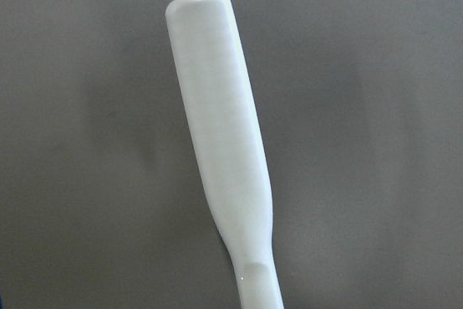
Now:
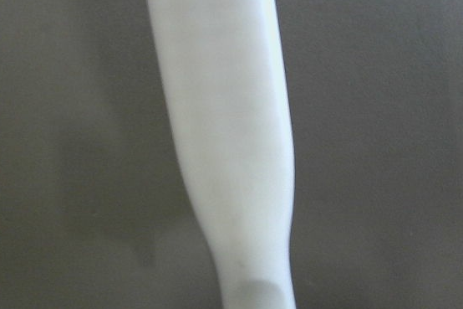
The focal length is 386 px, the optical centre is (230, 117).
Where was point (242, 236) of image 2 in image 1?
[244, 239]
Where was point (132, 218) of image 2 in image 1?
[171, 234]
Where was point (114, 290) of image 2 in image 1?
[161, 284]
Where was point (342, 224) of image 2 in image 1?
[310, 232]
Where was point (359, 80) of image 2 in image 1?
[315, 137]
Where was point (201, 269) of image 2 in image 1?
[219, 266]
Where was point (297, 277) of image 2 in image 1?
[283, 269]
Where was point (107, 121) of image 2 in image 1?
[153, 171]
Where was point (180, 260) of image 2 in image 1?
[205, 261]
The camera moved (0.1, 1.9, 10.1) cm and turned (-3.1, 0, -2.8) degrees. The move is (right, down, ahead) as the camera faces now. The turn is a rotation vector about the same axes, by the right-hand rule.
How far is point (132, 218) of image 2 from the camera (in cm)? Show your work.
Match in image 1: (171, 234)
Lens distortion: small
Without the rotation = (171, 234) rotated by (3.1, 0, 2.8) degrees = (167, 209)
Shift in x = 167 - 132 = 35 px
Pixels from centre = 167 - 230 = -63 px
Depth = (focal length * move right - pixels from centre * move ahead) / shift = (386 * 0.1 - (-63) * 10.1) / 35 = (38.6 - (-636.3)) / 35 = 674.9 / 35 = 19.3 cm
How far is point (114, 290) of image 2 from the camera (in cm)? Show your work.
Match in image 1: (161, 284)
Lens distortion: small
Without the rotation = (161, 284) rotated by (3.1, 0, 2.8) degrees = (155, 256)
Shift in x = 155 - 114 = 41 px
Pixels from centre = 155 - 230 = -75 px
Depth = (focal length * move right - pixels from centre * move ahead) / shift = (386 * 0.1 - (-75) * 10.1) / 41 = (38.6 - (-757.5)) / 41 = 796.1 / 41 = 19.4 cm
